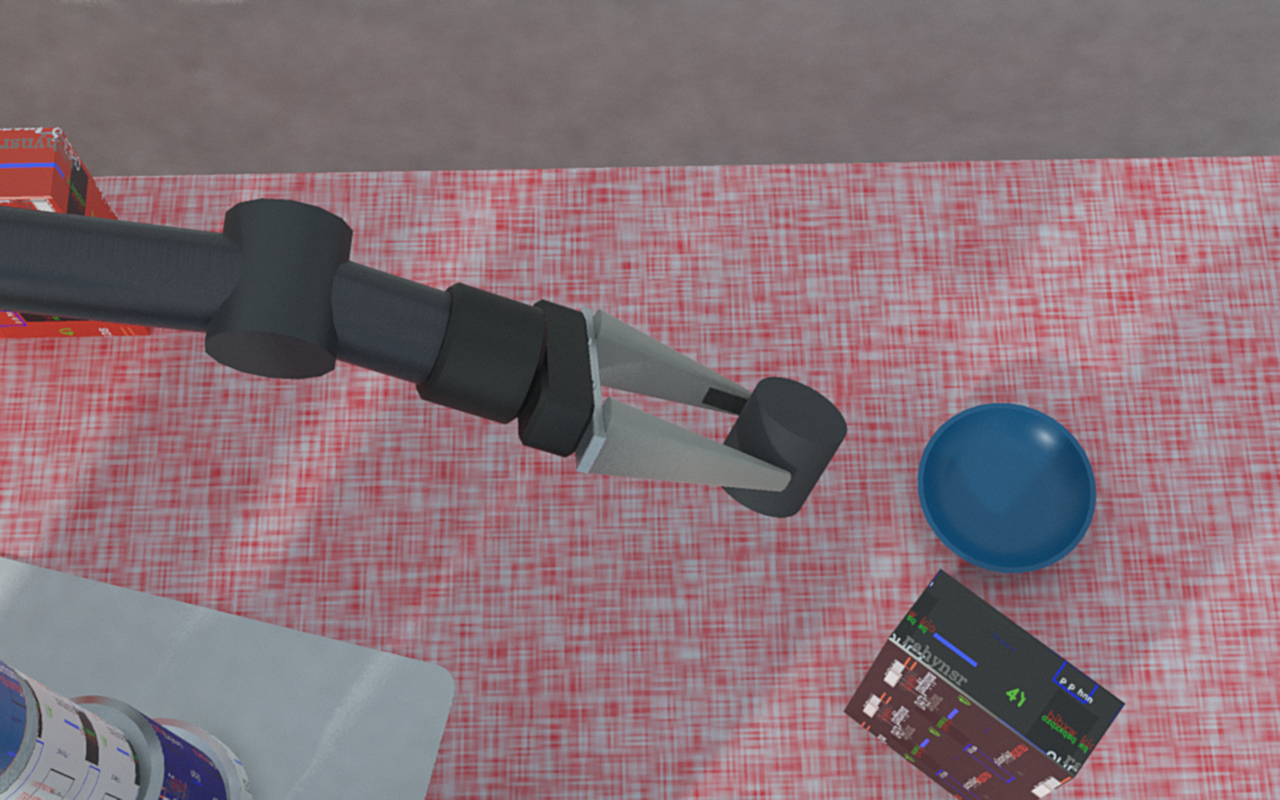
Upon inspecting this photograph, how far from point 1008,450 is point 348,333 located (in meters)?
0.37

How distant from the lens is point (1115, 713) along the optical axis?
2.278 feet

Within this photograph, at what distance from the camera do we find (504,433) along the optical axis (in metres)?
0.92

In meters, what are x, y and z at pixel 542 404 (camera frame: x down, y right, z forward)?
(0.002, -0.042, 0.737)

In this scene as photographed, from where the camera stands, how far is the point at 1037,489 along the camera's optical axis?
0.91m

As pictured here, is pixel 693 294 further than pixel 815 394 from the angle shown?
Yes

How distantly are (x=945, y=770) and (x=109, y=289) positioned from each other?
1.450ft

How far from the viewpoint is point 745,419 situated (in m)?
0.80

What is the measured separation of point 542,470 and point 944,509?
0.697 ft

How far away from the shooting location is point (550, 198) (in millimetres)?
969

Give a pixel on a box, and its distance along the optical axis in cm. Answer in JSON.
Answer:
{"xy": [980, 700], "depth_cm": 69.6}

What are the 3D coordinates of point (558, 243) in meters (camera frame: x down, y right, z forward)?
(-0.087, -0.045, 0.960)

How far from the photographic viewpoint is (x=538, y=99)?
1246 mm

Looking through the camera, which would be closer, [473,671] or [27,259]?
[27,259]

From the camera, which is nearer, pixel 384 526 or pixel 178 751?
pixel 178 751

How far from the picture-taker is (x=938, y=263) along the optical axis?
3.131 feet

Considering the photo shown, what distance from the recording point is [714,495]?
908 millimetres

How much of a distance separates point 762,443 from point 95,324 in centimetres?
38.0
